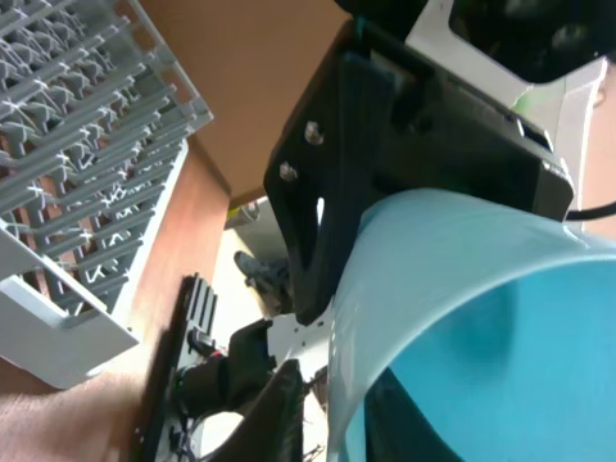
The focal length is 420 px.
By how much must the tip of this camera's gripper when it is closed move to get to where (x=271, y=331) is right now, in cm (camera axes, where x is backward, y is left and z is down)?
(-37.3, 4.6, 7.8)

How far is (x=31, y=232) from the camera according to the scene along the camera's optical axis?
422 millimetres

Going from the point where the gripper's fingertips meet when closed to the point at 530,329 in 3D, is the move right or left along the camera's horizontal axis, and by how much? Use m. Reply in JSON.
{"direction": "right", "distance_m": 0.059}

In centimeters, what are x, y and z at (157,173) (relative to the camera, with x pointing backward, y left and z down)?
(-59.9, 21.0, -8.0)

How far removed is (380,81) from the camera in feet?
0.42

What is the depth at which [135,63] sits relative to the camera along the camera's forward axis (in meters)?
0.65

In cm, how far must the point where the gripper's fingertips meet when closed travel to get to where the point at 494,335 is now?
6.2

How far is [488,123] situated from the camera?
0.477ft

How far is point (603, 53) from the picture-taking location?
119 millimetres

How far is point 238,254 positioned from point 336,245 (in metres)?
2.83

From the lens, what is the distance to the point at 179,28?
71.8cm

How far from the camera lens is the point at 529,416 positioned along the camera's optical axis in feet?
0.36

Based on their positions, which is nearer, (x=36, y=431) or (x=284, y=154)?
(x=284, y=154)

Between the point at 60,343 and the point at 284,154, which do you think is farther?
the point at 60,343

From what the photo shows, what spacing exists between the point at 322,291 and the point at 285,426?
5.2 cm

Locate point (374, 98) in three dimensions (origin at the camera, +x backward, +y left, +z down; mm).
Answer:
(-126, -20, -41)

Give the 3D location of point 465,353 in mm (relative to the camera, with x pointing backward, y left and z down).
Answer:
(-129, -50, 39)

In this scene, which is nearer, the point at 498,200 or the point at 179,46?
the point at 498,200

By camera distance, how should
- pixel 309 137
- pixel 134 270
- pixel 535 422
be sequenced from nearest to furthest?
pixel 535 422 < pixel 309 137 < pixel 134 270

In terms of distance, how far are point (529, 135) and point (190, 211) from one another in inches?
26.04

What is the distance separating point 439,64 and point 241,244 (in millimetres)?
2866

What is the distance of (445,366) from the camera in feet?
0.42

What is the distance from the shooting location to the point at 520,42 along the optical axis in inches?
4.94

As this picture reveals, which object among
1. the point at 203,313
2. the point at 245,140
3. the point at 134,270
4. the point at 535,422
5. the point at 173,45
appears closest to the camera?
the point at 535,422

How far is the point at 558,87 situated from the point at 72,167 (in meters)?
0.50

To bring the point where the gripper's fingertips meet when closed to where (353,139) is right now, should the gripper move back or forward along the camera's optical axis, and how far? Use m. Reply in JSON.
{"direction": "forward", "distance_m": 0.028}

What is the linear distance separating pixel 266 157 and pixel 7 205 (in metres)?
0.57
